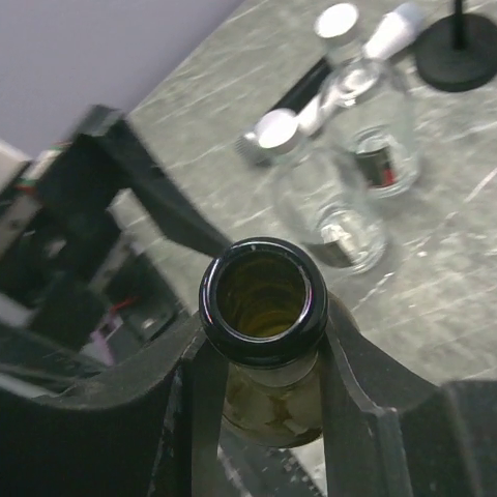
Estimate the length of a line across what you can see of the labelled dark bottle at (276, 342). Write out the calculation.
Actual size ≈ 2.4 cm
Edges: (208, 338), (317, 345)
Apparent size = √((317 − 208)² + (345 − 338)²) = 109 px
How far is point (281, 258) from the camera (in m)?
0.102
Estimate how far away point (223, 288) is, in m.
0.104
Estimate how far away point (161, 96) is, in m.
0.741
